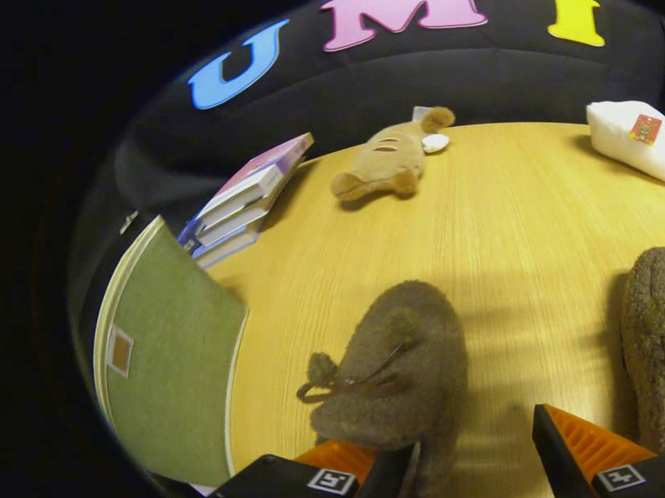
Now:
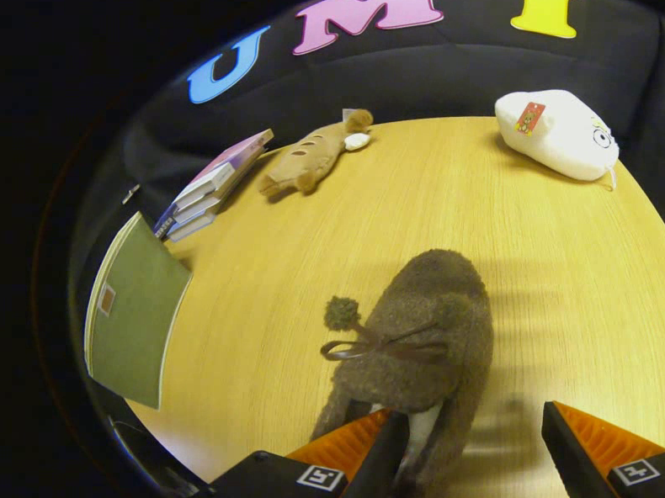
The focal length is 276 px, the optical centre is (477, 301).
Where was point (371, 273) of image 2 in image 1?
[565, 276]
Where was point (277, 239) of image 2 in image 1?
[390, 247]
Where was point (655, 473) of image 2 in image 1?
on the gripper
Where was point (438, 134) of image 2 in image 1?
[518, 139]
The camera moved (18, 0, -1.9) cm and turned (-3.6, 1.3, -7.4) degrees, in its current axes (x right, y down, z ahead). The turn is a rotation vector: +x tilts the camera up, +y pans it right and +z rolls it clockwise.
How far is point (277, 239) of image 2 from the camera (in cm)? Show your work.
In image 1: (390, 247)
Lens distortion: too large to triangulate
Depth: about 29.0 cm
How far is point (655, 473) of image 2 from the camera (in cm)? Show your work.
In image 1: it moves with the camera, so can't triangulate
Depth: about 5.6 cm
